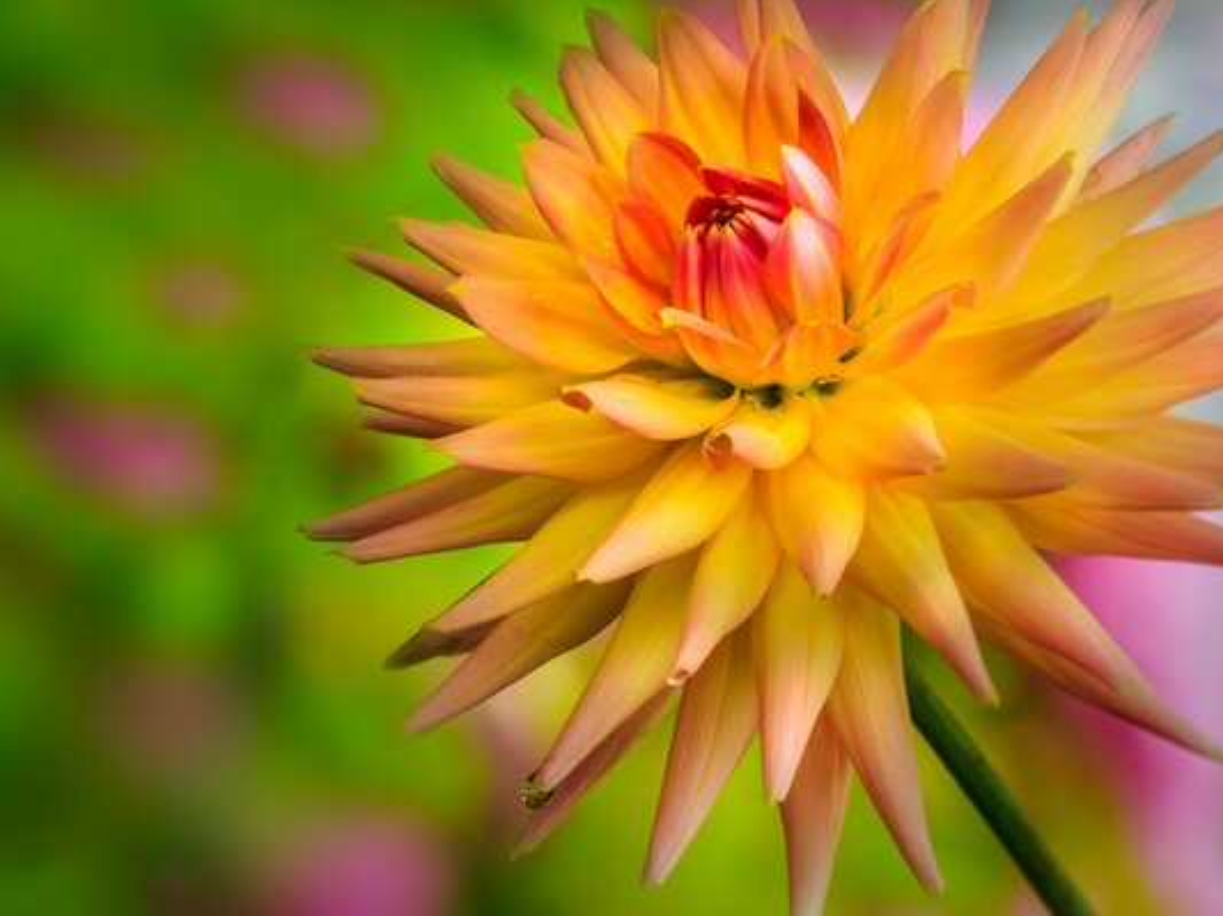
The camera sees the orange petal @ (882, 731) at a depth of 332 mm.
